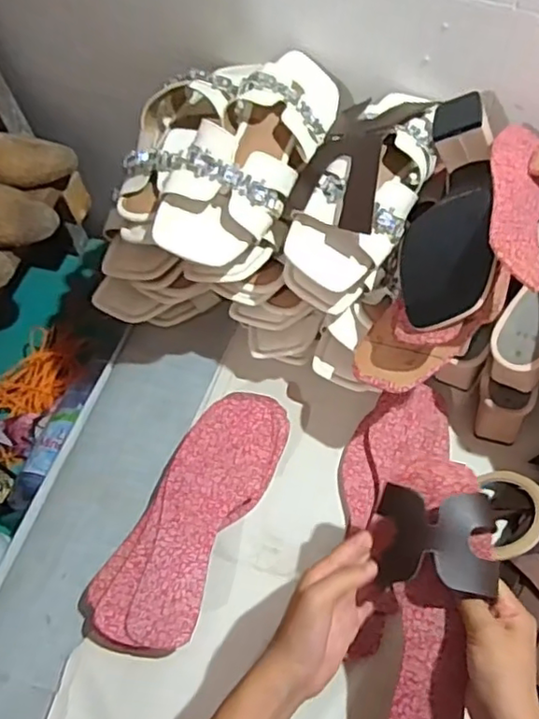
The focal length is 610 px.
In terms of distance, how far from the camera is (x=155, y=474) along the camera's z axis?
0.646 m

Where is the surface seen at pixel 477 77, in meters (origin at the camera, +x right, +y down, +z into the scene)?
(0.209, -0.275, 0.612)

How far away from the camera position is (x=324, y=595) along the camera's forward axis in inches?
15.69

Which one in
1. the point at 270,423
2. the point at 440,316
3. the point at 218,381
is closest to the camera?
the point at 440,316

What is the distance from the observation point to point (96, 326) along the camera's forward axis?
0.880 metres

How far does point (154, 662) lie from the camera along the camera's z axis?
1.774 feet

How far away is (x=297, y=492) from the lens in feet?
1.998

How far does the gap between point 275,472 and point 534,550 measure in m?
0.266

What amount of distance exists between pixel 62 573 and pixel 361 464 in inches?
11.99

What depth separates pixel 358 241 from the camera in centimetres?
53.8

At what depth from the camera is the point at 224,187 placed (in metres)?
0.563

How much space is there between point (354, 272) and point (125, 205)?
226 millimetres

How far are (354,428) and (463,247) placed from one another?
0.760 feet

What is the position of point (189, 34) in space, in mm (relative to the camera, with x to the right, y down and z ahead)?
(-78, -342, 717)

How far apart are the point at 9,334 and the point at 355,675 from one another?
71.2cm

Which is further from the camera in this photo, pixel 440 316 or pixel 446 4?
pixel 446 4

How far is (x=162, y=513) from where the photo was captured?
22.82 inches

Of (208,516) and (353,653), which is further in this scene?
(208,516)

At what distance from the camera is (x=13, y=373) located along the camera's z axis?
0.877m

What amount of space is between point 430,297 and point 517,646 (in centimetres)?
27.8

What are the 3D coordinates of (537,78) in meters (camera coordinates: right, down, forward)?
(0.263, -0.269, 0.592)

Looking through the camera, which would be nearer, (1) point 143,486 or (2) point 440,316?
(2) point 440,316

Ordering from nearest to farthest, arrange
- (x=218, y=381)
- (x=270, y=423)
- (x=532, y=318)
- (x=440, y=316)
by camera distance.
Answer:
(x=440, y=316) → (x=532, y=318) → (x=270, y=423) → (x=218, y=381)
